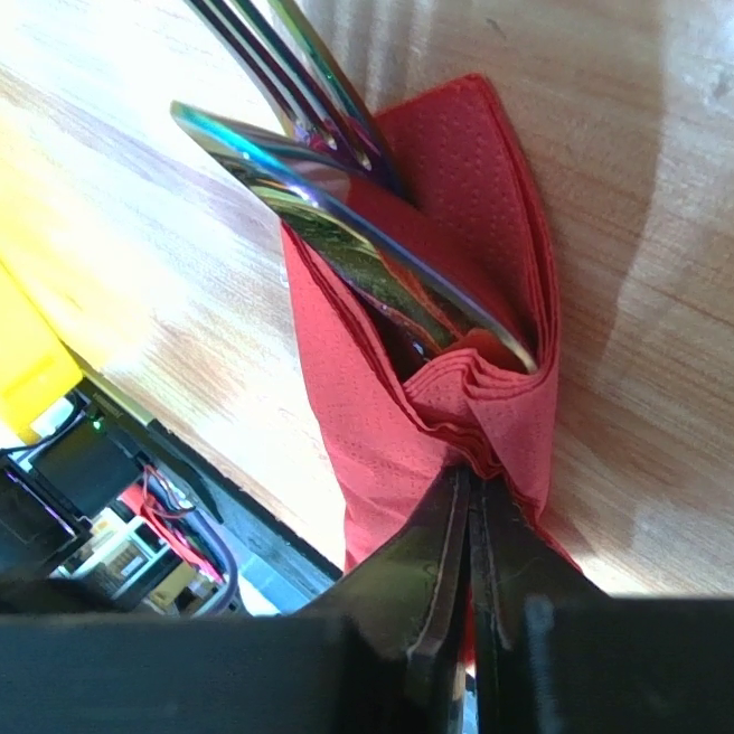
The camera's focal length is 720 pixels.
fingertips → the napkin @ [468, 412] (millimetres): 37
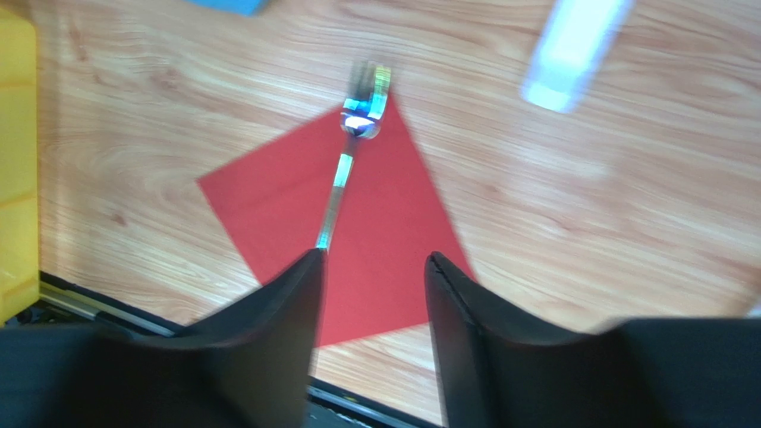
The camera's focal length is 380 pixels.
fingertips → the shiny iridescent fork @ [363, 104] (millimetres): 164
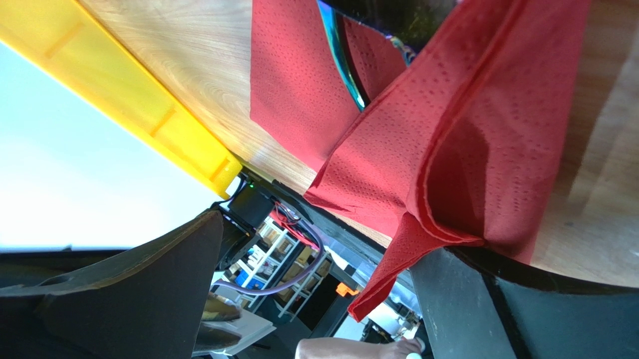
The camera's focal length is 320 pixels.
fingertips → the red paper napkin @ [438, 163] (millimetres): 77
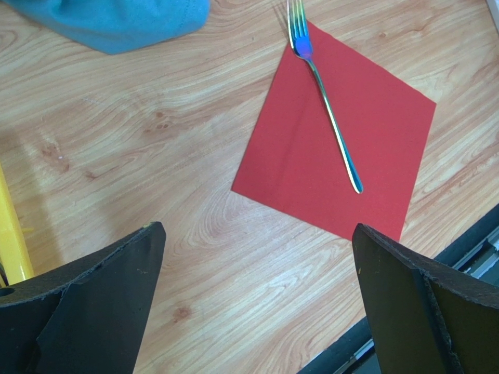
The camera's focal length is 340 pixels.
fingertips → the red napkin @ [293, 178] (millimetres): 198
